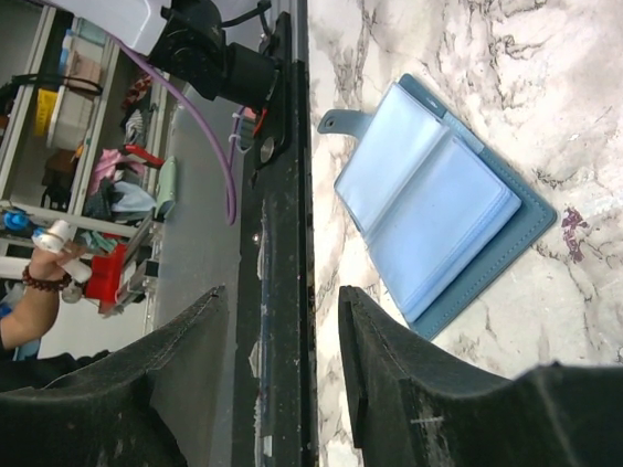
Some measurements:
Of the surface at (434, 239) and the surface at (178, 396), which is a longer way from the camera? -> surface at (434, 239)
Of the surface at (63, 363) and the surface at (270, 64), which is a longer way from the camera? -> surface at (63, 363)
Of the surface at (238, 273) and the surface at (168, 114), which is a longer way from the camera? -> surface at (168, 114)
